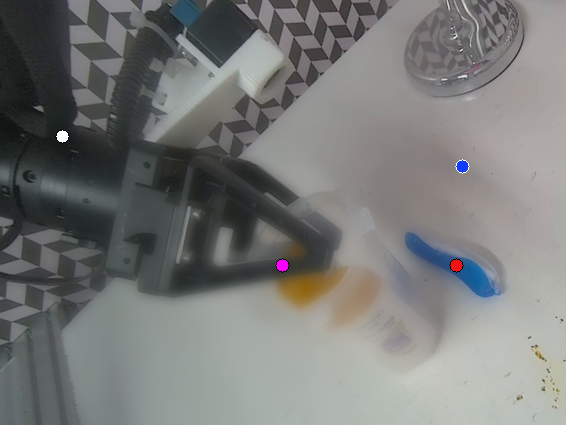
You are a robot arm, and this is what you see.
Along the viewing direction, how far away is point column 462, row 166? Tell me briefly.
396 mm.
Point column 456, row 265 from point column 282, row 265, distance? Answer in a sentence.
It comes to 153 mm.
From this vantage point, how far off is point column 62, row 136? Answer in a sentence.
The depth is 278 mm.
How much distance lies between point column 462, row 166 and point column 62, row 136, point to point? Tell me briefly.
Best guess: 303 mm.
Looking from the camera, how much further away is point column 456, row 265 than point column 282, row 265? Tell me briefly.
67 mm more distance.
